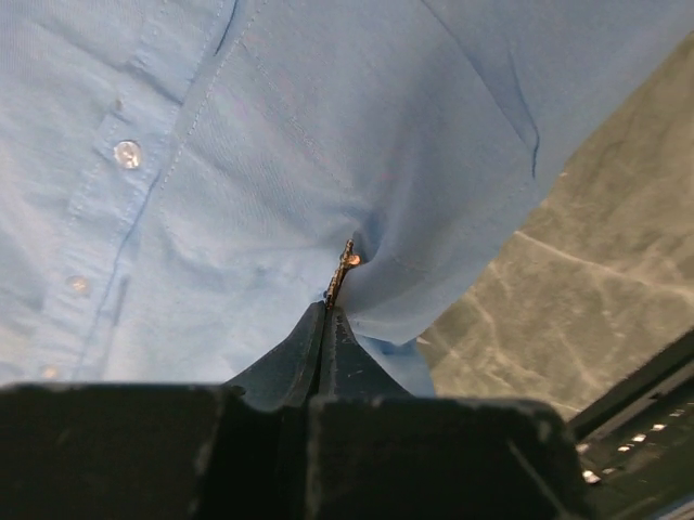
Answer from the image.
1. Which one is more in the foreground, point (588, 311) or point (329, 113)?
point (329, 113)
2. Tell me the distance between the camera and point (217, 145).
around 170 millimetres
3. What's the camera's distance to point (236, 90)?
around 161 millimetres
